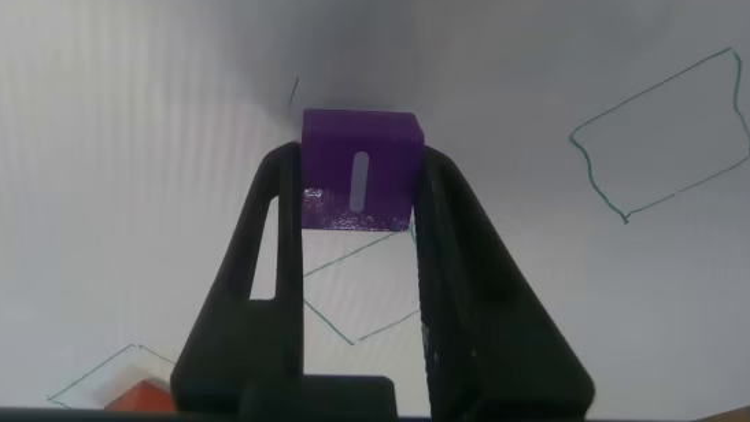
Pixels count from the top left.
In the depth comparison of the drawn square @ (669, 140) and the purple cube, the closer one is the purple cube.
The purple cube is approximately 1.2in in width.
